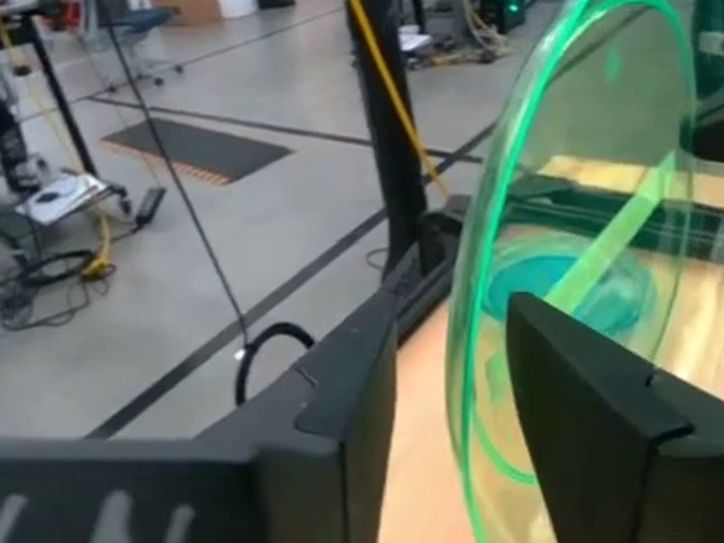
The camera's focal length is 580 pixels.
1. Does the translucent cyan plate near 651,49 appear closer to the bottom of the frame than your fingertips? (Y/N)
N
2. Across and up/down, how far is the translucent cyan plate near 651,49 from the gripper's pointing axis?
6cm to the right, 5cm up
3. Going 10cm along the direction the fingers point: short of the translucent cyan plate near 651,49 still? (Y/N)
N
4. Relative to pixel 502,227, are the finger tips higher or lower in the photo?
lower
